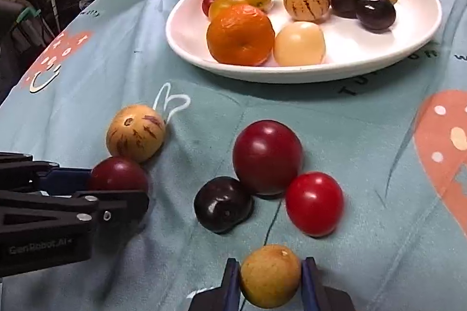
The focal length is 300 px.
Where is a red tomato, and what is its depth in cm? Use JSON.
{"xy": [315, 196], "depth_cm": 14.1}
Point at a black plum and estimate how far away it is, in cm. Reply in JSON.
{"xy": [224, 202], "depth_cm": 15.4}
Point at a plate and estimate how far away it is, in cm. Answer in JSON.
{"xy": [355, 50], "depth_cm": 21.0}
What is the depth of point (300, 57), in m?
0.180
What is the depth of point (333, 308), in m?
0.085
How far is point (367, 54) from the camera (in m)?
0.205
